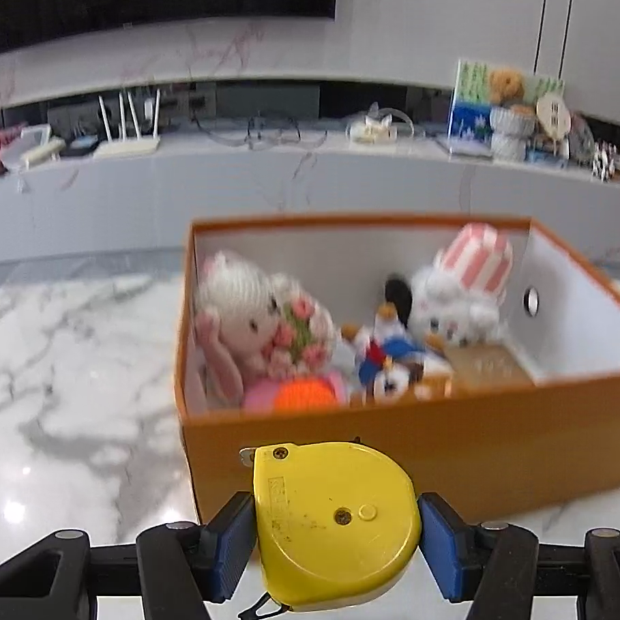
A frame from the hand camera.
Pushing the striped-hat plush rightward: does that bring it nearer the image centre?
=> no
Were the striped-hat plush exchanged with an item placed at the very middle of the picture, in which direction, left or right, would the item be carried?
=> right
